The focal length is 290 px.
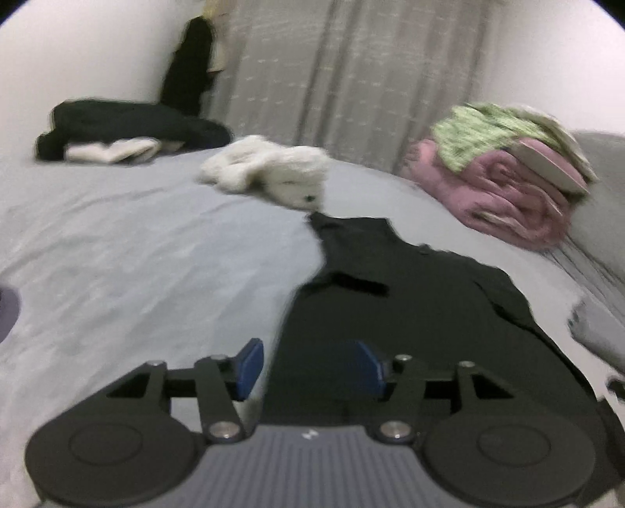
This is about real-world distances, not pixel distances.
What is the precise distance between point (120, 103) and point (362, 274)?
0.787m

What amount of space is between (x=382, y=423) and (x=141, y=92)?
7.733ft

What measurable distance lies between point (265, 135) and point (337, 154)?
0.599 metres

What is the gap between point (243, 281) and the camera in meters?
0.274

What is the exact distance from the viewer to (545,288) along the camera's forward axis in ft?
1.719

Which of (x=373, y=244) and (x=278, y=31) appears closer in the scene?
(x=373, y=244)

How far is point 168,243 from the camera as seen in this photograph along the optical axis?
29.7cm

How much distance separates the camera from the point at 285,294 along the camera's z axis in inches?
10.77

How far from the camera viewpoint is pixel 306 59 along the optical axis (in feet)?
5.972

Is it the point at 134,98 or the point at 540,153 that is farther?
the point at 134,98

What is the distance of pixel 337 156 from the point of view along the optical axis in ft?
7.269

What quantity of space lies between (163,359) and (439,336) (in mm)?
249

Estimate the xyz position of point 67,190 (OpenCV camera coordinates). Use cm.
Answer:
(-41.0, -14.5, 35.4)

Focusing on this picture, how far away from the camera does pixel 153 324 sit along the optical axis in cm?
19.3

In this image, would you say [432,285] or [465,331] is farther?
[432,285]

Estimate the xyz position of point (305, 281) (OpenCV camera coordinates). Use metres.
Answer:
(-0.004, 0.006, 0.304)

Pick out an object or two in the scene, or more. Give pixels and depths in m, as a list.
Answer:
- grey bedsheet [137,254]: 0.262 m

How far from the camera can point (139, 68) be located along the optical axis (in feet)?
4.552
